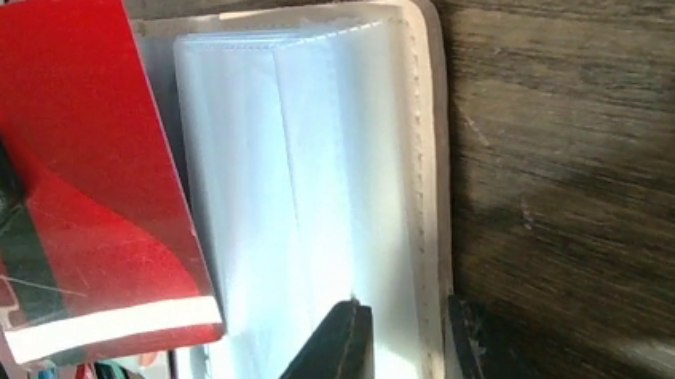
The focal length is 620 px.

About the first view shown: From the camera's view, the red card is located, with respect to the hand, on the left.
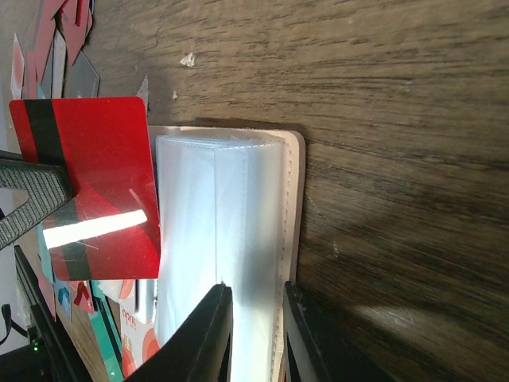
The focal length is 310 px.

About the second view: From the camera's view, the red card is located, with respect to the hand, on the left.
